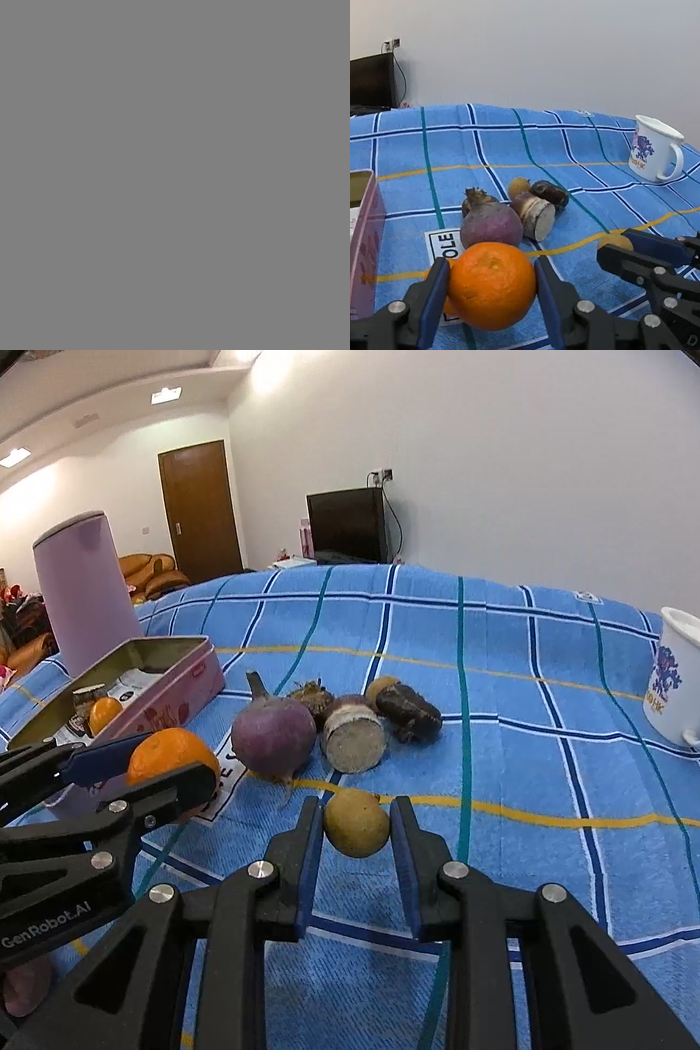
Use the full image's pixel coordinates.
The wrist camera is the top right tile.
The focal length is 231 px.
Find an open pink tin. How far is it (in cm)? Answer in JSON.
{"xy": [366, 218], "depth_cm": 16.2}
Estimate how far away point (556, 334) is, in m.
0.070
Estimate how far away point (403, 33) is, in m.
1.253
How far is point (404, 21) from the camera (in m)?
1.191
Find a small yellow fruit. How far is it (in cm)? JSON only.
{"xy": [519, 185], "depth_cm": 25.1}
